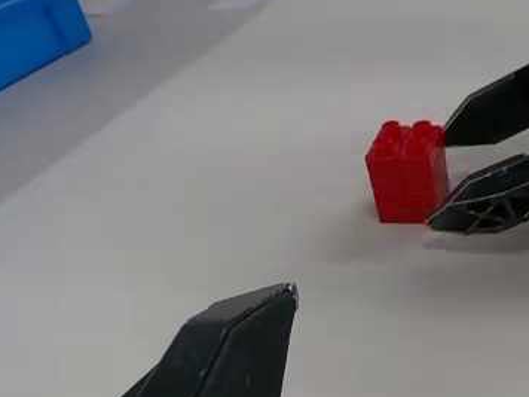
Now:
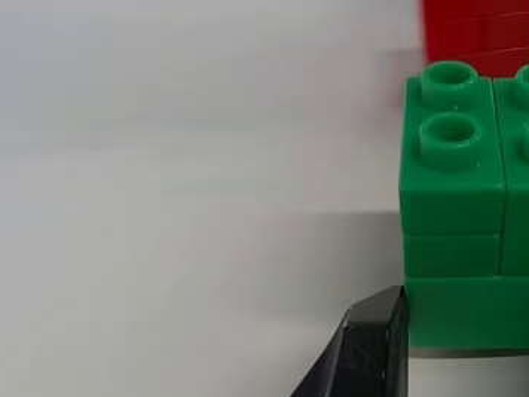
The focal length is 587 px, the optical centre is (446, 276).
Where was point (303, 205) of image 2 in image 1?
[384, 358]
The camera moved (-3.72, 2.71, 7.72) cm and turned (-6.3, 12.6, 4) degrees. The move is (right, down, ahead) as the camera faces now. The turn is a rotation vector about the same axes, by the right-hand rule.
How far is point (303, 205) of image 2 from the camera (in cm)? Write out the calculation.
Match in image 1: (384, 358)
Lens distortion: small
With the camera's turn undone = (384, 358) rotated by (6.3, -12.6, -4) degrees = (253, 304)
Shift in y = 304 - 205 = 99 px
Pixels from centre = 304 - 276 = 28 px
Depth = (focal length * move down - pixels from centre * move ahead) / shift = (587 * 2.71 - 28 * 7.72) / 99 = (1590.77 - 216.16) / 99 = 1374.61 / 99 = 13.9 cm
